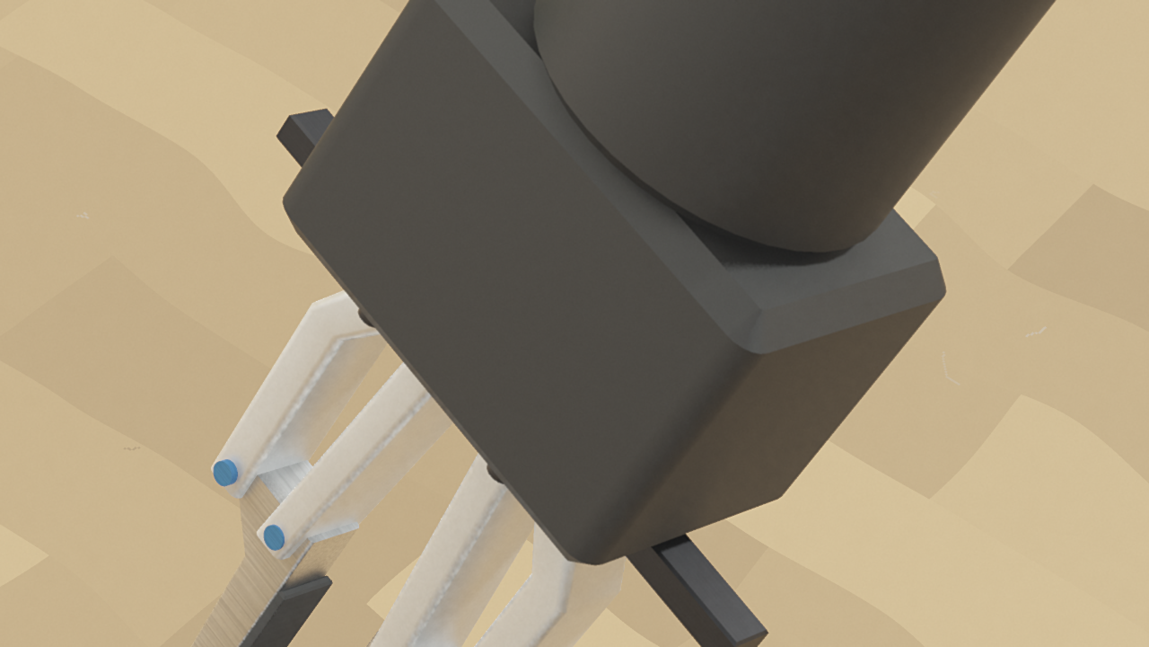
Give me the depth of pixel <900, 182>. 19.9 inches.
Need to know how much deeper pixel <227, 571> is than pixel <505, 34>. 17.8 inches.
Camera-to-pixel <1103, 5> range? 44.3 inches.
